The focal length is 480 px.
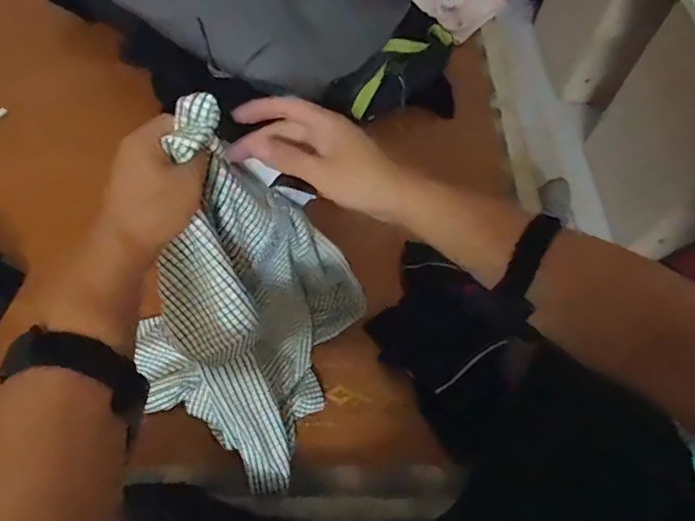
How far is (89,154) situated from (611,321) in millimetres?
1004

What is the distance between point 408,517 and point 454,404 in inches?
6.29

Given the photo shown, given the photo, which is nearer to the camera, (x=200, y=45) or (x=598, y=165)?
(x=200, y=45)

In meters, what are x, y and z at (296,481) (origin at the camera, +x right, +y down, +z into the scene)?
(-0.065, 0.285, 0.620)

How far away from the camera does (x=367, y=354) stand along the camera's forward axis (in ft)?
2.342

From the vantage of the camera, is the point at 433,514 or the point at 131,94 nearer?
the point at 433,514

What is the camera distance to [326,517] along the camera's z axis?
23.78 inches

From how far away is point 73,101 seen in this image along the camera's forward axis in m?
1.009

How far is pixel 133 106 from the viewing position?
1023mm

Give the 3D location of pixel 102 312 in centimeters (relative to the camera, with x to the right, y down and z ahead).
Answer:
(-14.5, 3.1, 28.6)

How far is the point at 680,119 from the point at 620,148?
22.5 centimetres

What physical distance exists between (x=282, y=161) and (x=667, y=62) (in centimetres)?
92.3

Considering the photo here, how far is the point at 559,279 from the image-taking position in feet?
1.208

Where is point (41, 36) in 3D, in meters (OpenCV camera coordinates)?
(-0.652, -0.479, 1.028)

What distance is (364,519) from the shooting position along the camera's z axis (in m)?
0.608

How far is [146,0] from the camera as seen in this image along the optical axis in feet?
2.589

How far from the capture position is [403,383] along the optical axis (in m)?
0.697

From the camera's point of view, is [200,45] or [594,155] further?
[594,155]

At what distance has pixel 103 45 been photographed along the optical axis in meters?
1.039

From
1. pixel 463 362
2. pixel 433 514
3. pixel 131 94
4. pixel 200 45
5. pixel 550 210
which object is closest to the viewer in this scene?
pixel 433 514

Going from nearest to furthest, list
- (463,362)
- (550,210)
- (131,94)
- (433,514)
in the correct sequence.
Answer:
(433,514) < (463,362) < (131,94) < (550,210)

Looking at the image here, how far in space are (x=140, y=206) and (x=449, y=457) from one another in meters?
0.517

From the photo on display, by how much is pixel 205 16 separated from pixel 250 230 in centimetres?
53.0
